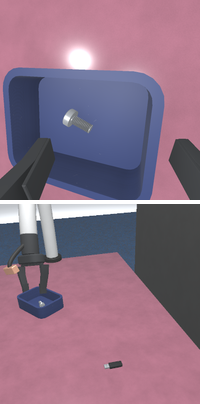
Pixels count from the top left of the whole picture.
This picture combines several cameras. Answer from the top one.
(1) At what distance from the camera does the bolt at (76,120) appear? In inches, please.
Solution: Approx. 5 in
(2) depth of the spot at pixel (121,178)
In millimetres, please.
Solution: Approx. 124 mm
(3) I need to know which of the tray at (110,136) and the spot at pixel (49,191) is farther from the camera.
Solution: The spot at pixel (49,191)
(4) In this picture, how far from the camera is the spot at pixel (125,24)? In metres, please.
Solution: Approx. 0.12 m
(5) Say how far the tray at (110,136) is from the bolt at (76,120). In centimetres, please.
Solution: Approx. 4 cm
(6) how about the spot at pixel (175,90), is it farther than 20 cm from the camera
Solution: No
